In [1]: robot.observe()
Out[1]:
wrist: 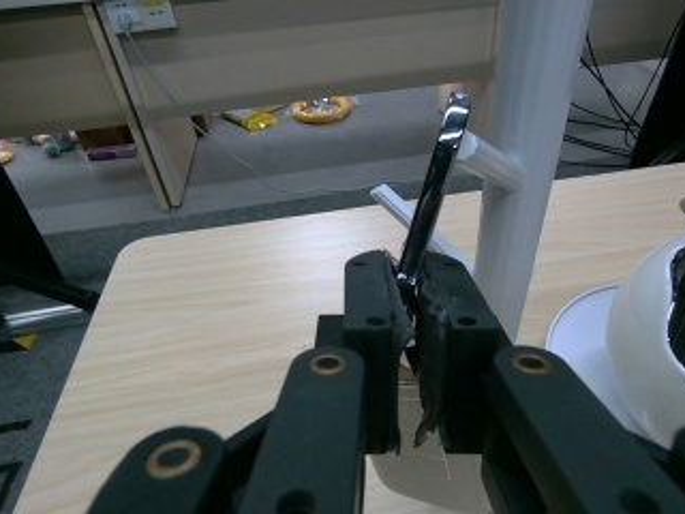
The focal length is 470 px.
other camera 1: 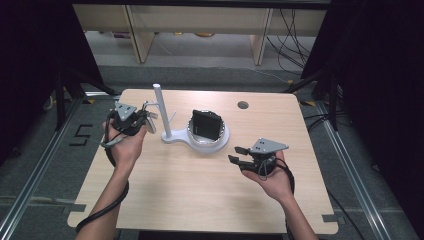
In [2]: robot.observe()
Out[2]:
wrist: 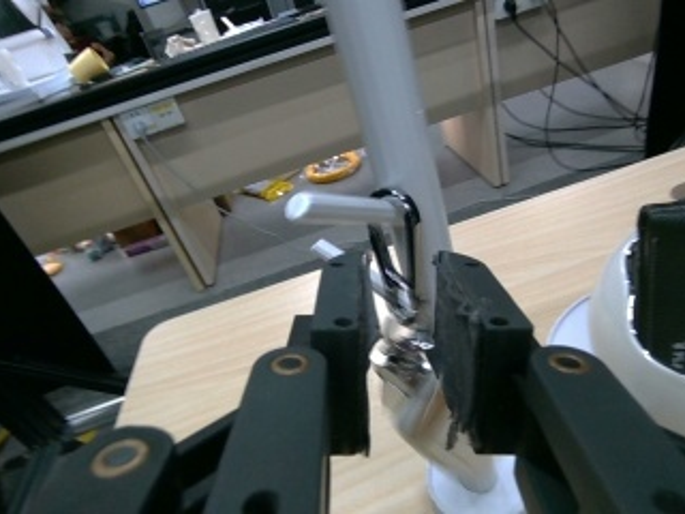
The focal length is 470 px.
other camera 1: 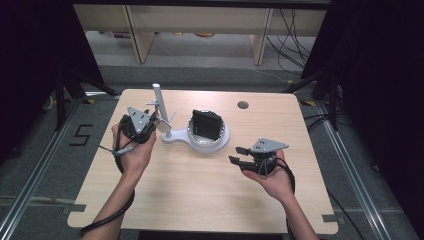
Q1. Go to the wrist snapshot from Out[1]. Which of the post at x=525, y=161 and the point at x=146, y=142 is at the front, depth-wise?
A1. the post at x=525, y=161

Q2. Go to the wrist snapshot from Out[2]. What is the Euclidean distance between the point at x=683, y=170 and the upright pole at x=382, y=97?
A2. 18.0 inches

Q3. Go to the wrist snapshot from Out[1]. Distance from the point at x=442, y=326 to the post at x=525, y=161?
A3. 2.8 inches

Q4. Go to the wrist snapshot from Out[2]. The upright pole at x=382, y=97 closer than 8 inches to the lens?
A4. yes

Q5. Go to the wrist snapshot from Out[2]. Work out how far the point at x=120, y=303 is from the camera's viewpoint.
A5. 71.9 inches

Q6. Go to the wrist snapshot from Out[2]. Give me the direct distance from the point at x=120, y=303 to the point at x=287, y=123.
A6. 38.2 inches

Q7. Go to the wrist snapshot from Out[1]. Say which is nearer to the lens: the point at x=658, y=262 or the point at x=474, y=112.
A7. the point at x=658, y=262

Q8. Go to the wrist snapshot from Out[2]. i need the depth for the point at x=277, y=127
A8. 58.6 inches

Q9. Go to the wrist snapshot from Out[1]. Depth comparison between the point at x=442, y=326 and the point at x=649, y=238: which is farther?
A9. the point at x=649, y=238

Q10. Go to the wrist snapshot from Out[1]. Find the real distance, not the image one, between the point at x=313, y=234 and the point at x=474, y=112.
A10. 57.4 inches

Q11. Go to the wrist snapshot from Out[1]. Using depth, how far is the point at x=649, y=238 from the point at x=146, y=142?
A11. 58.4 inches

